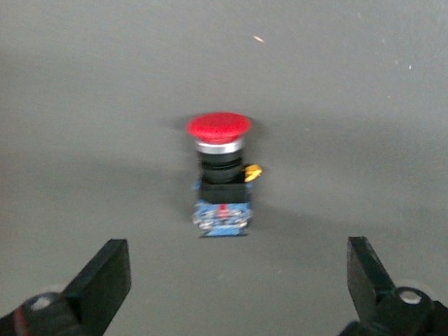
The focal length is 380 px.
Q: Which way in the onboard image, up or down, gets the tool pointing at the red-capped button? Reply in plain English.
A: Shift up, then it points at the red-capped button.
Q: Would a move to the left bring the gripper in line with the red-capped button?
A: Yep.
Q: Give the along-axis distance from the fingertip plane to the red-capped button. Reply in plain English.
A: Roughly 7 centimeters ahead of the tips.
